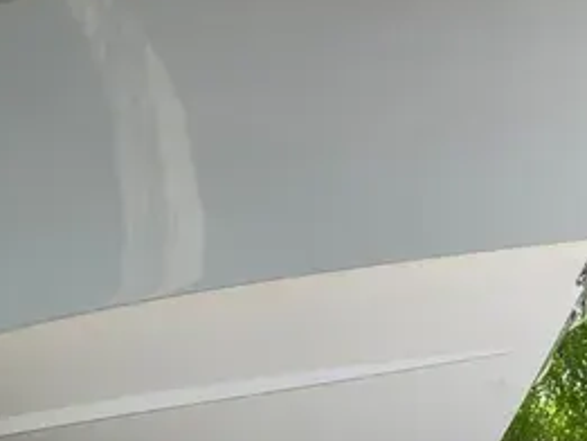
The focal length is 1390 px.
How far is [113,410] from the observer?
312 centimetres

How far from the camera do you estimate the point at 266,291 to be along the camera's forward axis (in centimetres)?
282

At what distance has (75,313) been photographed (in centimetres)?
295

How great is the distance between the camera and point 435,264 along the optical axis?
2.78 meters

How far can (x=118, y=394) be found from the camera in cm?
310

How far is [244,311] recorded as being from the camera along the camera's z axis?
2863mm

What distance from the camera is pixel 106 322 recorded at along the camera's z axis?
295 centimetres

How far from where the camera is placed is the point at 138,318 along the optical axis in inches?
115

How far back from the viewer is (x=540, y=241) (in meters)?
2.77
